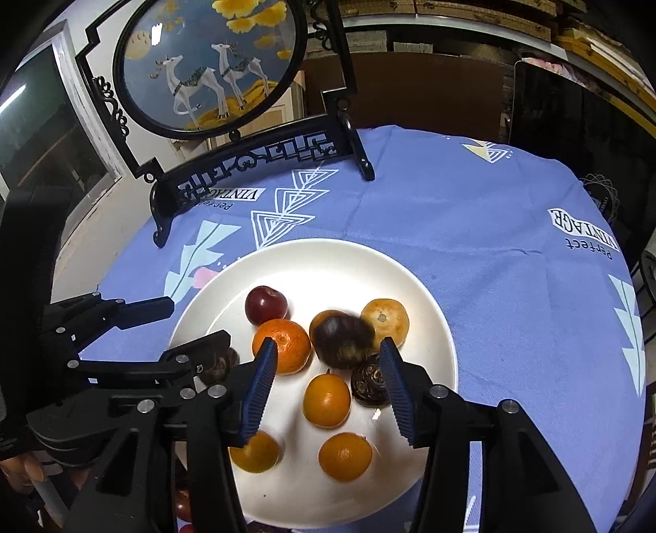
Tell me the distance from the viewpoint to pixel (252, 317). It's about 212 mm away.
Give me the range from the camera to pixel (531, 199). I'd say 268 mm.
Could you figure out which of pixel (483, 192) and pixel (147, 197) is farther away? Pixel (147, 197) is deeper.
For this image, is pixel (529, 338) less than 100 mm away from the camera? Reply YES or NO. NO
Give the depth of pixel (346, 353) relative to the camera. Roughly 162 mm from the viewpoint.
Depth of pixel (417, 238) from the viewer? Pixel (417, 238) sits about 274 mm away.
